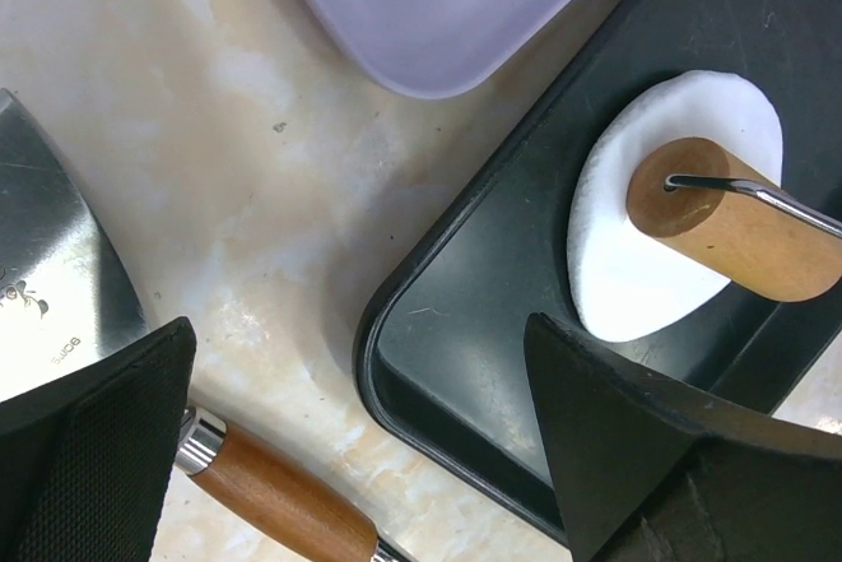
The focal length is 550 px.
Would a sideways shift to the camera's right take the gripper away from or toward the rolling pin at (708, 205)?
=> Toward.
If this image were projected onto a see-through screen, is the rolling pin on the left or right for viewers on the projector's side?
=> Right.
